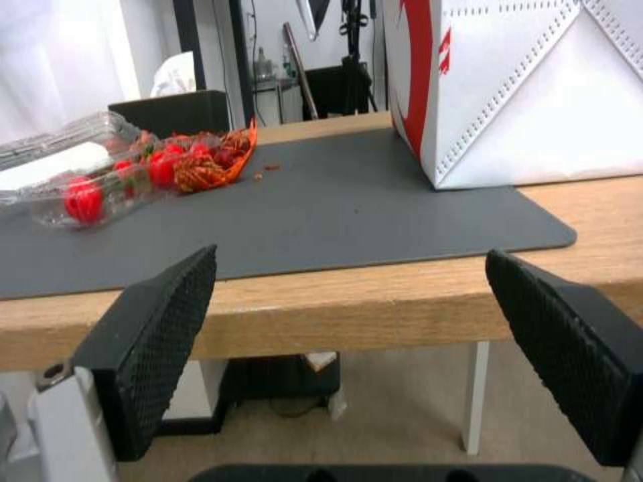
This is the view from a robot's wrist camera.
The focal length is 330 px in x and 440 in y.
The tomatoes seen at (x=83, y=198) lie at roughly 28.0 centimetres from the camera.
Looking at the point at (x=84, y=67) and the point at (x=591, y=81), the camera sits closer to the point at (x=591, y=81).
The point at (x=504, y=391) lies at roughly 108.9 centimetres from the camera.
